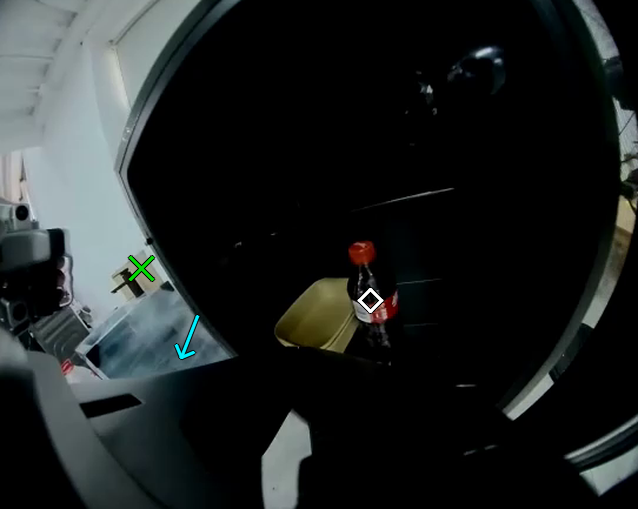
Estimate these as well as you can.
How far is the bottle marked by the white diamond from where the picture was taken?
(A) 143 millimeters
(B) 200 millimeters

(B)

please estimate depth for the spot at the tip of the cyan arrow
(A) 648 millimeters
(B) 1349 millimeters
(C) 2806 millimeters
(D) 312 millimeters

(A)

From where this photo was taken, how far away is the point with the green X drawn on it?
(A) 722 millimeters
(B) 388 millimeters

(A)

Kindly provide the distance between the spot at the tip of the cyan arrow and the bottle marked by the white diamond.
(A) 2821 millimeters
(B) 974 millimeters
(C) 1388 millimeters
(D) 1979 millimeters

(B)

